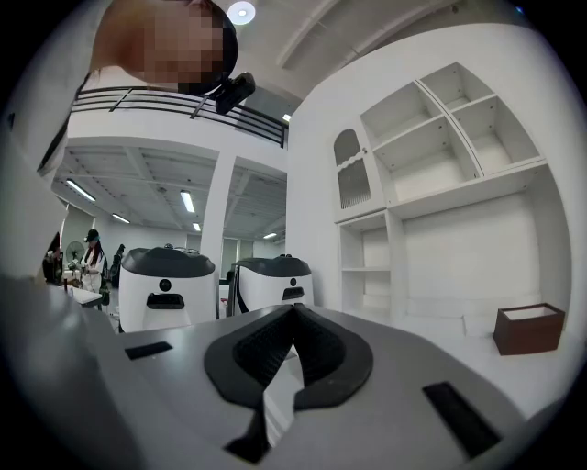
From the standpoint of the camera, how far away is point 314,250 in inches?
48.51

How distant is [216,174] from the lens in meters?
1.371

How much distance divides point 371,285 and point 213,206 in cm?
156.3

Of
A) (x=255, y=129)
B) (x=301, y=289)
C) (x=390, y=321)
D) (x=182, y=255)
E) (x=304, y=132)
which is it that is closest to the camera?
(x=390, y=321)

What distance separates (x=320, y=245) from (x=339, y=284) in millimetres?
519

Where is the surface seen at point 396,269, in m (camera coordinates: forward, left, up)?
(0.487, -0.415, -0.139)

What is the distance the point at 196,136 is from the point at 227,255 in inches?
216.30

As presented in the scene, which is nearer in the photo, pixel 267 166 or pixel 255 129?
pixel 267 166

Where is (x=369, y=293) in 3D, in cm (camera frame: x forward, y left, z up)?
(75.0, -44.7, -35.1)

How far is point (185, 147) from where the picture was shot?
1237mm

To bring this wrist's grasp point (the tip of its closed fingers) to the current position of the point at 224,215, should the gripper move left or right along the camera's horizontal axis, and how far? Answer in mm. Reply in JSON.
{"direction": "left", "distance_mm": 746}

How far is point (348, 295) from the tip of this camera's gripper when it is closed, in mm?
686

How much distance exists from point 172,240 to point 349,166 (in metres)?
6.960

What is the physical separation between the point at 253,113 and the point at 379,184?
2648 mm

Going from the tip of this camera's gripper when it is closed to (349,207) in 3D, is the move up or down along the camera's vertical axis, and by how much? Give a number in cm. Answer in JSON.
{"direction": "up", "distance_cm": 19.7}

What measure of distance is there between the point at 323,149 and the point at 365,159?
0.825 m

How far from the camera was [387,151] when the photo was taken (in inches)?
21.64

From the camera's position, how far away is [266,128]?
2.003 m

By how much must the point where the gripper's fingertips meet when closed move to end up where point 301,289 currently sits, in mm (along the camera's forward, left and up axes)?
(771, -45, -303)

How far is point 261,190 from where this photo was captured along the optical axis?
2.786m

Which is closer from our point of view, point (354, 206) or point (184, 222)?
point (354, 206)

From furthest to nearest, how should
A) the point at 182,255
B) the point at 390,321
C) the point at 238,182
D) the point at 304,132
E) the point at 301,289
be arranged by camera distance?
the point at 238,182
the point at 304,132
the point at 301,289
the point at 182,255
the point at 390,321

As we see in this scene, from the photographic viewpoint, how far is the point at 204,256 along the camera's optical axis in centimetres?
67.9

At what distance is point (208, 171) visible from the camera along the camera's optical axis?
2044 mm

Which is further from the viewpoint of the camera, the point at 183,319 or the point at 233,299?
the point at 233,299

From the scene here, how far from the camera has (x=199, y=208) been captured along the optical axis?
3392 millimetres

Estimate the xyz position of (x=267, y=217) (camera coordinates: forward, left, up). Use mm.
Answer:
(4271, 882, 581)
